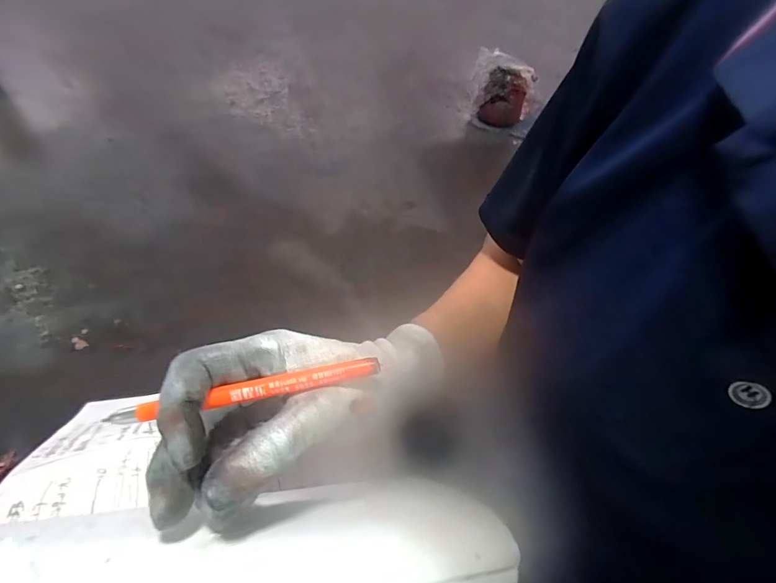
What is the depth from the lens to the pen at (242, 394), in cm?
20.5
